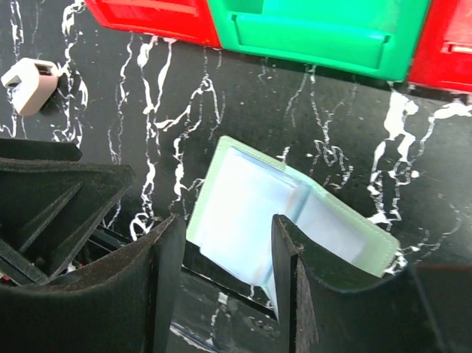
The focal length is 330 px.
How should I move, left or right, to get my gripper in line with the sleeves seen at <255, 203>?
Should be right.
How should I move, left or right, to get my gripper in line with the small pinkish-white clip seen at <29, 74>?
Should be left.
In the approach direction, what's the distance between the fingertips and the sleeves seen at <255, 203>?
68 mm more.
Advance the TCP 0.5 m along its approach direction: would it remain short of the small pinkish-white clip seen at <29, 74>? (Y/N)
N.
